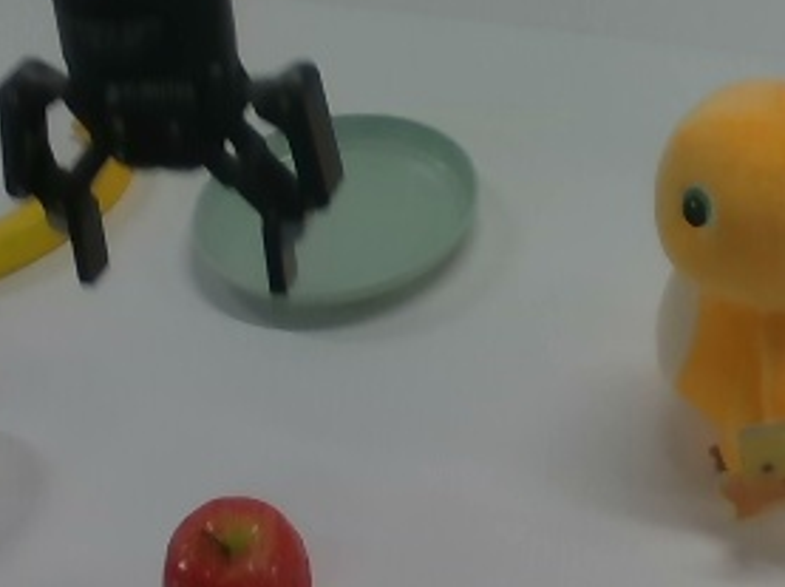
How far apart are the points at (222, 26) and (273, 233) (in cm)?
9.6
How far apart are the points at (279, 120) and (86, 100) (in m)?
0.087
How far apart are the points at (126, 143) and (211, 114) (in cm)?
4.4
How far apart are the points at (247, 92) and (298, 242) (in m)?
0.075
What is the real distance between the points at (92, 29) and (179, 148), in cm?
7.3
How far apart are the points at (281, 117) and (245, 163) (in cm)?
3.0
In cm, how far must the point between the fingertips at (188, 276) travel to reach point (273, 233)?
5.8
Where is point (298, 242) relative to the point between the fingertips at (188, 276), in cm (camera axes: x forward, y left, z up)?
-2.7, -5.1, 1.8
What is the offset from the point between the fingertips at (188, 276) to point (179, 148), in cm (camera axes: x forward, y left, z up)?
-4.2, 0.0, 6.0
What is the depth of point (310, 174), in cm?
72.9
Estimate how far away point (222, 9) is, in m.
0.716
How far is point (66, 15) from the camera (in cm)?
70.3
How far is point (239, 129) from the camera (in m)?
0.757
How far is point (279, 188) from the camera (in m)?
0.746
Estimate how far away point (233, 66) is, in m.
0.728
